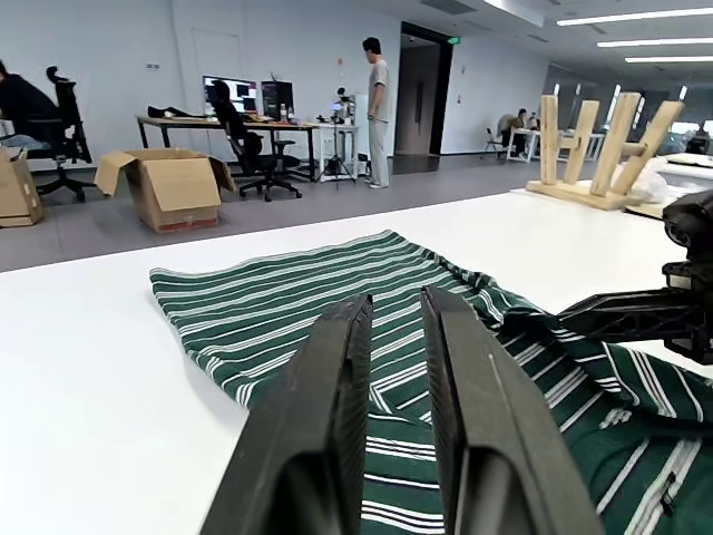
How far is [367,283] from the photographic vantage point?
427mm

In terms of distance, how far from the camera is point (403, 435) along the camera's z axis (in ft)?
0.736

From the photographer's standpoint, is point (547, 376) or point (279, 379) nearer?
point (279, 379)

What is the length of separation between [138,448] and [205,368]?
7.3 centimetres

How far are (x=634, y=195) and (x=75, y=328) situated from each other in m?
1.173

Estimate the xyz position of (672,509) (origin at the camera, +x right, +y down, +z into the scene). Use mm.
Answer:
(178, 130, 191)

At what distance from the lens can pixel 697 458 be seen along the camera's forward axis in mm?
219

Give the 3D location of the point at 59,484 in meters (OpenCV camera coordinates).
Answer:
(-0.169, 0.108, 0.183)

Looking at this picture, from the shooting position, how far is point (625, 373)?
0.835 feet

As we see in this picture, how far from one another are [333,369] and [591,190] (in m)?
1.079

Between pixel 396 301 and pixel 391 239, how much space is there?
0.676ft

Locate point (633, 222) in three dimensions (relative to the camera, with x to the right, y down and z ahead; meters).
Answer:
(0.646, -0.157, 0.819)

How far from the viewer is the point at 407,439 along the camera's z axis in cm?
22.1

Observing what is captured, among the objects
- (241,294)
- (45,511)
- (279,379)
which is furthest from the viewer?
(241,294)

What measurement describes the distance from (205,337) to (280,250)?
0.743 ft

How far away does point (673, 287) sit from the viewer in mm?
238

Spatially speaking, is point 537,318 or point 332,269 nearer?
point 537,318

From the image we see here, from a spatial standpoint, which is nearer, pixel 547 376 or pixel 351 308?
pixel 351 308

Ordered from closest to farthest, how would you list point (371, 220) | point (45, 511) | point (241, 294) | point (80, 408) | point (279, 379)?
point (279, 379) → point (45, 511) → point (80, 408) → point (241, 294) → point (371, 220)

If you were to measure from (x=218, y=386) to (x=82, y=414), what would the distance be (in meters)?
0.085

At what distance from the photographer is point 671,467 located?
0.215 m

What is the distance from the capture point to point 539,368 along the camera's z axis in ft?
0.927

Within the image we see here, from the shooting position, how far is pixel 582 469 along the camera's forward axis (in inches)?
8.27
